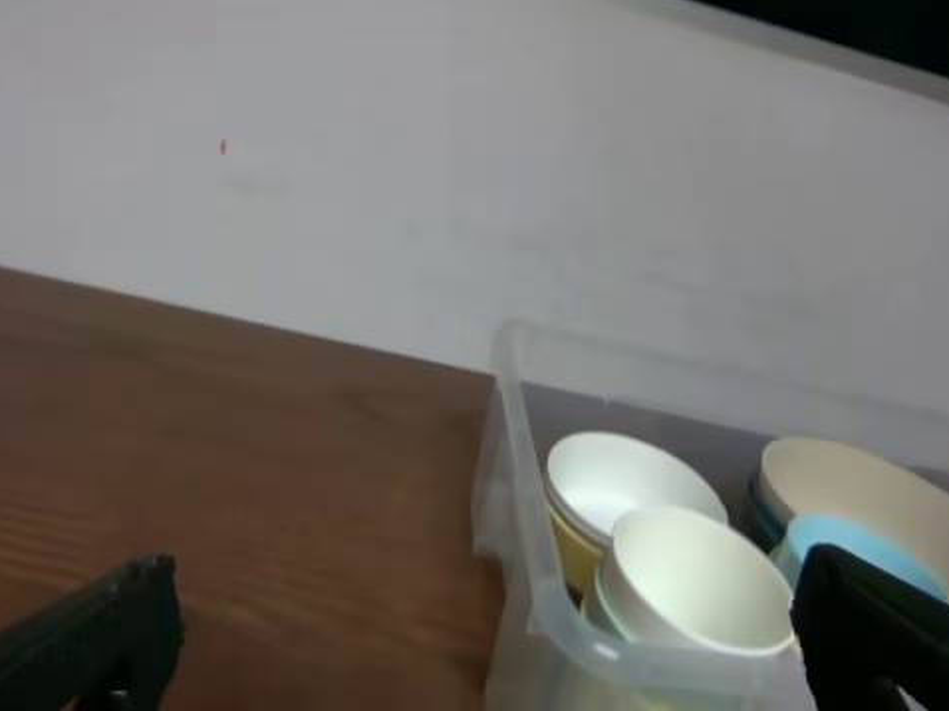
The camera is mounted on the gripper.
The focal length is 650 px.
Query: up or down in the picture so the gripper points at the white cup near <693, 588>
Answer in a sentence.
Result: For pointing at the white cup near <693, 588>, the required shift in the wrist image is down.
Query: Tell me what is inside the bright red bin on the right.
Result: The bin on the right is actually clear or translucent rather than red, and it holds several cups or bowls.
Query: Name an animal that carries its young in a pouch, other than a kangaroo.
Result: A wombat
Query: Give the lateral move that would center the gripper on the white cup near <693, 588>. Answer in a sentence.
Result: With respect to the gripper tips, the lateral displacement of the white cup near <693, 588> is 9.6cm right.
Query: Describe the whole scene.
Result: A translucent plastic bin holding white, cream and light blue cups sits at the right on a brown wood-grain surface. A plain pale wall or panel with a small red mark stands behind it. Dark gripper fingers show at the lower left and lower right edges.
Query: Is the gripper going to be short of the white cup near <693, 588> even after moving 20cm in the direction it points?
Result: No.
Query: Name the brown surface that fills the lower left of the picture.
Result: It is a brown surface with a wood-grain look, like a tabletop.
